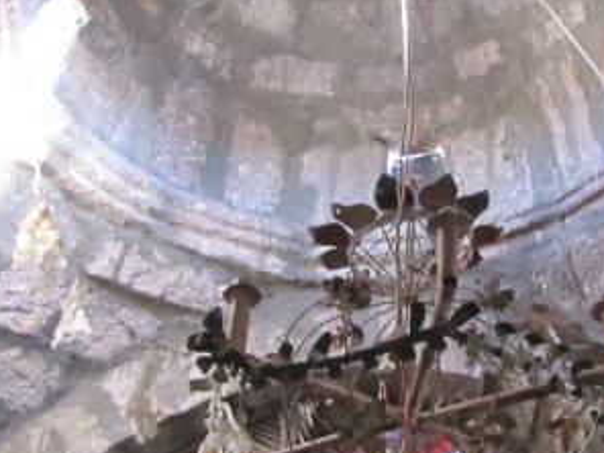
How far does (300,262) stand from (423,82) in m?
0.89

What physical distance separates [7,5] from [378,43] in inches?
55.1

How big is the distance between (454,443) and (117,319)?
1423 mm

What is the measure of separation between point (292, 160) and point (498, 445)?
2.04 m

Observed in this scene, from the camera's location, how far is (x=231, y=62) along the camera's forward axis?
13.5 feet

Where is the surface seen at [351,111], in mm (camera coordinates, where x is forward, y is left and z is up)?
(4159, -180, 412)

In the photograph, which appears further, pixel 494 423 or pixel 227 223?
pixel 227 223

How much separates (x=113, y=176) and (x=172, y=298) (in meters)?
0.43

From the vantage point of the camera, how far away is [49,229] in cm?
321

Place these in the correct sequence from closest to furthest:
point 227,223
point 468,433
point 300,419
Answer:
1. point 468,433
2. point 300,419
3. point 227,223

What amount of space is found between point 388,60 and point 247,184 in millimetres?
733

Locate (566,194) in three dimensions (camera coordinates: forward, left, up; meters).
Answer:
(3.54, -0.82, 0.10)

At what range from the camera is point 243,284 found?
2078 mm

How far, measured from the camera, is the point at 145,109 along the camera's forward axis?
391cm

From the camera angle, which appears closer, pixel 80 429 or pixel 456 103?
pixel 80 429

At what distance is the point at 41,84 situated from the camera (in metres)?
3.61

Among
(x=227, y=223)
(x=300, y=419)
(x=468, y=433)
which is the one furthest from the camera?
(x=227, y=223)

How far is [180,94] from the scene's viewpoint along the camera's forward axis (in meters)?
4.01

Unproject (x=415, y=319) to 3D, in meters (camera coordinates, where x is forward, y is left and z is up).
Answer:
(1.86, -0.18, -0.15)

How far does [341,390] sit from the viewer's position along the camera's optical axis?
2081 mm

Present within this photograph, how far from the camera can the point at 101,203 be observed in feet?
11.8

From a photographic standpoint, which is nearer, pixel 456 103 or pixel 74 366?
pixel 74 366

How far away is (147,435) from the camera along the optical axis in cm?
325
